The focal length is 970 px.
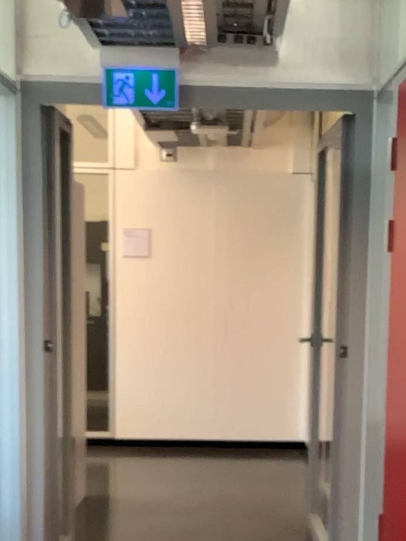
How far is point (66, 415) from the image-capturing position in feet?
15.7

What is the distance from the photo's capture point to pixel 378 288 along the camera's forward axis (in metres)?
3.67

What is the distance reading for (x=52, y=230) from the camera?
15.0ft

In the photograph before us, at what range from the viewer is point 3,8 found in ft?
13.8

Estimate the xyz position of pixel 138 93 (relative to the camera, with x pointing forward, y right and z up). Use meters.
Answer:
(4.27, -0.27, 0.74)

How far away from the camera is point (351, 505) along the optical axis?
402 cm

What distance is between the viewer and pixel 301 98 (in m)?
4.23

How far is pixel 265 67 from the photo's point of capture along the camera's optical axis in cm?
414

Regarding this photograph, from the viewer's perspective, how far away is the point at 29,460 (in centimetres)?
419

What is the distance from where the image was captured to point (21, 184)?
417 cm
